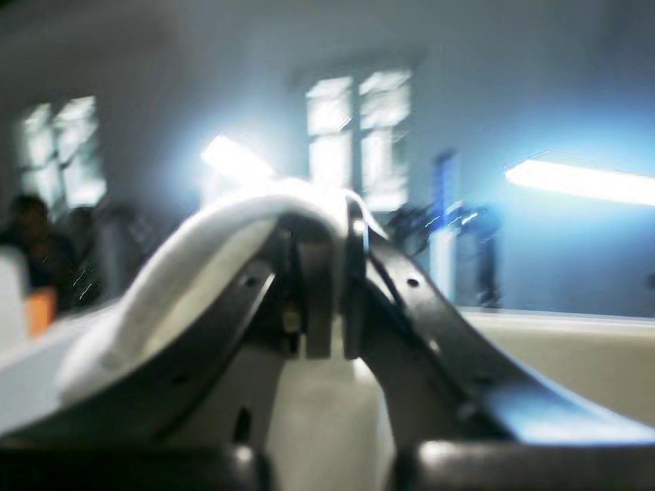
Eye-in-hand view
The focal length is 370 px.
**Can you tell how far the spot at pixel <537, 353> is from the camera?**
41.6 centimeters

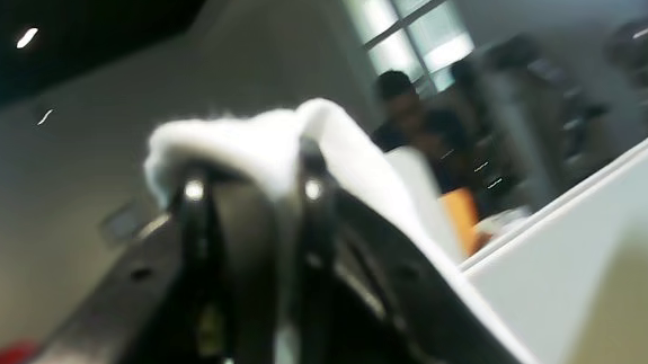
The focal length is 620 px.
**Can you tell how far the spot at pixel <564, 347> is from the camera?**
51.4 centimeters

